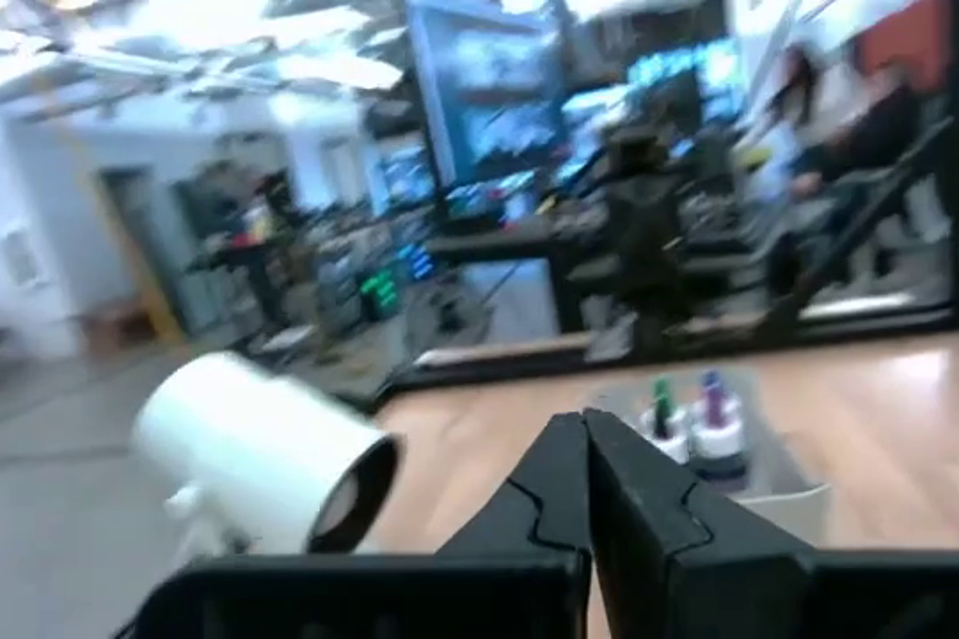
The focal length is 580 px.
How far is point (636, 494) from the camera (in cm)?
7.2
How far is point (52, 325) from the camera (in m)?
4.685
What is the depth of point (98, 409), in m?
3.974
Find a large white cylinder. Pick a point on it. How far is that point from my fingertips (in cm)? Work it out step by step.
Where the fingertips would meet: pixel (576, 426), depth: about 11.0 cm
Large white cylinder: pixel (283, 458), depth: about 36.3 cm
Ahead = object depth - fingertip depth = 36.3 - 11.0 = 25.3 cm
Right of the fingertips: about -16.2 cm
Down from the fingertips: about 6.5 cm
Distance = sqrt(ahead^2 + right^2 + down^2) = sqrt(25.3^2 + (-16.2)^2 + 6.5^2) = 30.7 cm
